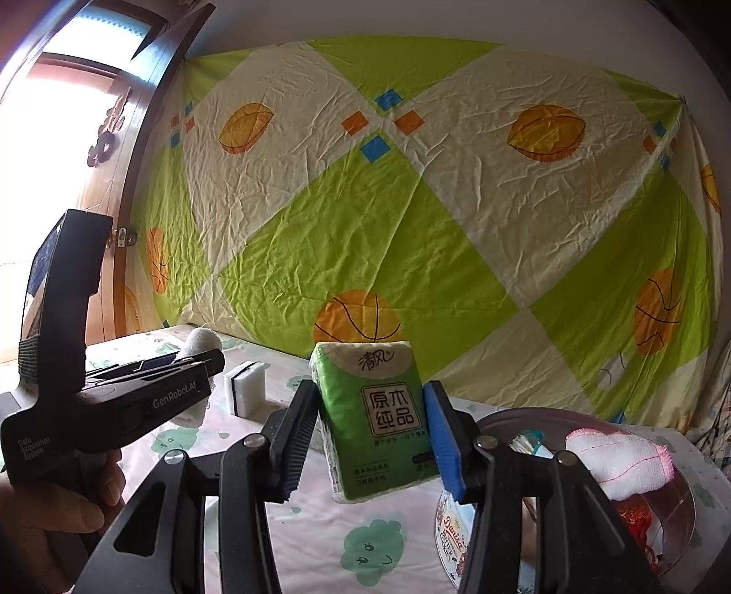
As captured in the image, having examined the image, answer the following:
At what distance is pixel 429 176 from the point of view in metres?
0.372

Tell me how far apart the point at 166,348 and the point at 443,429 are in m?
0.531

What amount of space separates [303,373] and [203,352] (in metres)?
0.300

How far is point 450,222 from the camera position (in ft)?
1.230

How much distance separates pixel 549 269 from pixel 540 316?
0.075m

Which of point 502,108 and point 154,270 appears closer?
point 502,108

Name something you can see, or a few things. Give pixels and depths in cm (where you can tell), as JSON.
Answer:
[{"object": "round tin", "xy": [685, 494]}, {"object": "green tissue pack", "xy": [375, 418], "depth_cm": 10.2}, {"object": "sponge", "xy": [245, 389], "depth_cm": 29.6}, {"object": "wrinkled basketball-pattern cloth", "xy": [411, 220], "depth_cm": 39.0}]

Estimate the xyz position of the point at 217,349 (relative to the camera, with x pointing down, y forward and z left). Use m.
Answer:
(0.027, 0.194, 0.117)

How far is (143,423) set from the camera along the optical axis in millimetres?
78

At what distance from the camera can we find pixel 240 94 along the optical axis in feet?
1.431

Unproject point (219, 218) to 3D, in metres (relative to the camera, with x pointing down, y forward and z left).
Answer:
(-0.194, 0.484, 0.300)

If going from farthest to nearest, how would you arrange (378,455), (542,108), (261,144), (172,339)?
1. (172,339)
2. (261,144)
3. (542,108)
4. (378,455)

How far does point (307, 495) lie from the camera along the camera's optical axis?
205 mm

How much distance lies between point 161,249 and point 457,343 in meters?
0.701

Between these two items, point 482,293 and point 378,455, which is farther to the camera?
point 482,293

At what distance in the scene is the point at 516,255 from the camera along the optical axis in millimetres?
360

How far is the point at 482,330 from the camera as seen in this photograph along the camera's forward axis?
40.2 cm

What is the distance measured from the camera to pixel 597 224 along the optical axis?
309 millimetres
